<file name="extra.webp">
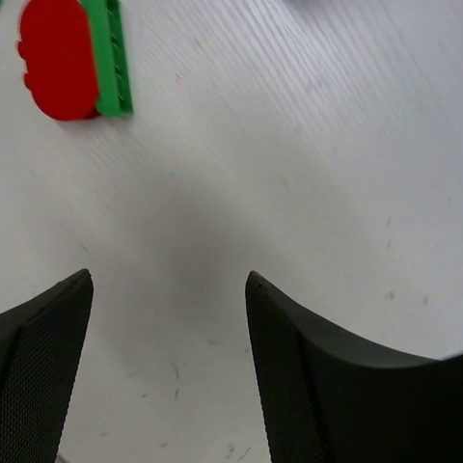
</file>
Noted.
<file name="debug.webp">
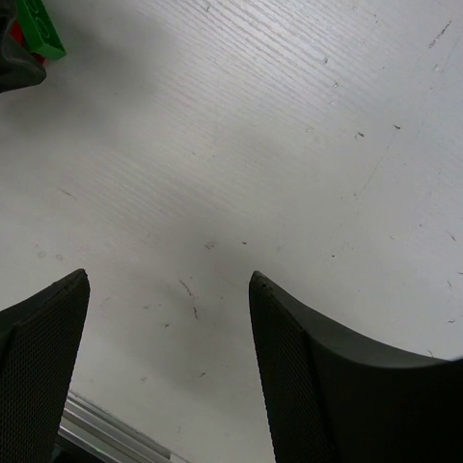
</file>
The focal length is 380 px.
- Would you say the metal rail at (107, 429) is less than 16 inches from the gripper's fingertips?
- yes
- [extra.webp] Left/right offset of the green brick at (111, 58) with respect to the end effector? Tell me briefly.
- About 1.2 inches to the left.
